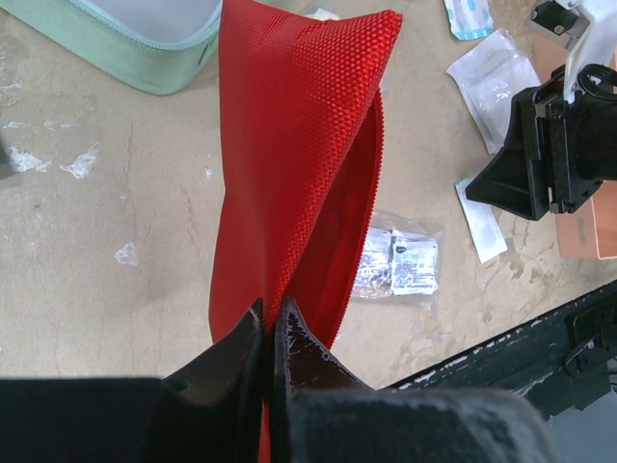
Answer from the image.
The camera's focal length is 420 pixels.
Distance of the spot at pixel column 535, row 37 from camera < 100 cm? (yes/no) Yes.
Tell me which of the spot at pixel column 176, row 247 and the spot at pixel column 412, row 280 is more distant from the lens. The spot at pixel column 412, row 280.
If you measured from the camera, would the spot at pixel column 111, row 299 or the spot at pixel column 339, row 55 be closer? The spot at pixel column 339, row 55.
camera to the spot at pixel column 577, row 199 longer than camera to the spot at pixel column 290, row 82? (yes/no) Yes.
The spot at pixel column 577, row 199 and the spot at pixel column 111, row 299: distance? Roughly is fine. Roughly 35 cm.
